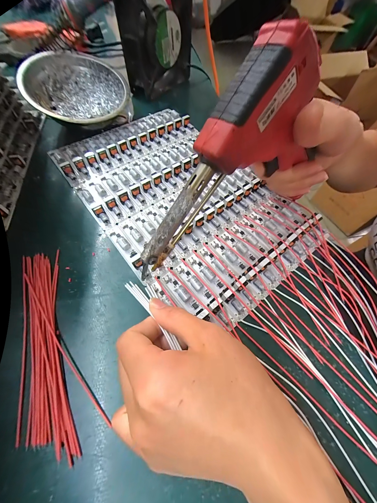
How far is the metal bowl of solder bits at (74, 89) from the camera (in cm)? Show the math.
Endpoints: (16, 74), (133, 108)
Actual size ≈ 17.4 cm
Size in pixels = √((133 − 16)² + (108 − 74)²) = 122 px
Focal length ≈ 200 px
Depth = focal length × actual size / size in pixels = 200 × 17.4 / 122 = 28.5 cm
